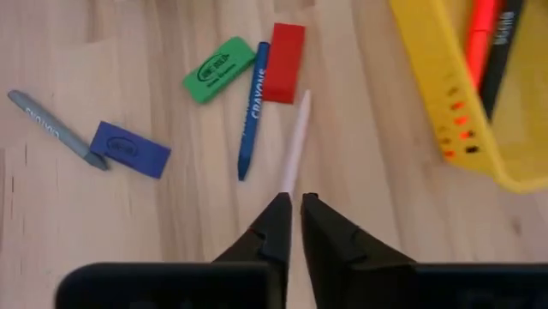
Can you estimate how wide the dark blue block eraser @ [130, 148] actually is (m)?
0.021 meters.
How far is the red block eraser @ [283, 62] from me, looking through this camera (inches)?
7.1 inches.
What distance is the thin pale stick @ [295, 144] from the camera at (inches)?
7.0 inches.
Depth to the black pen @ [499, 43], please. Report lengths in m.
0.155 meters.
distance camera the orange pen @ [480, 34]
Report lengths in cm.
15.8 centimeters.
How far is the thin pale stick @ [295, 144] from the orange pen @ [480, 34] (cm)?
12.3 centimeters.
